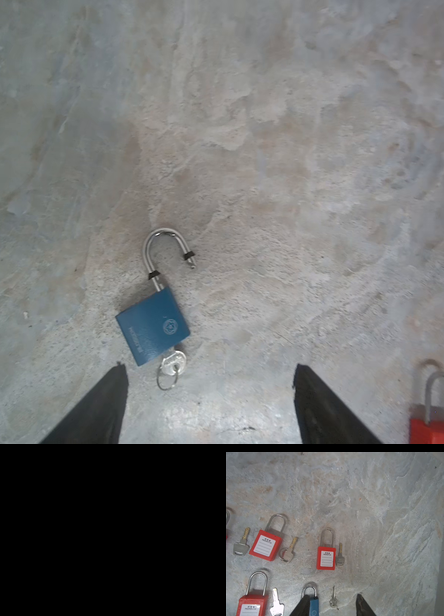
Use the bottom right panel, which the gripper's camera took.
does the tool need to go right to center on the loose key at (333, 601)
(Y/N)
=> Y.
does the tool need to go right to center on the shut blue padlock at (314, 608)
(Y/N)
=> N.
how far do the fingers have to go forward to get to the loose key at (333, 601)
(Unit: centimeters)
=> 8.4 centimeters.
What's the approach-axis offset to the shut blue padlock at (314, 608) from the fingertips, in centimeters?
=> 6.3 centimeters.
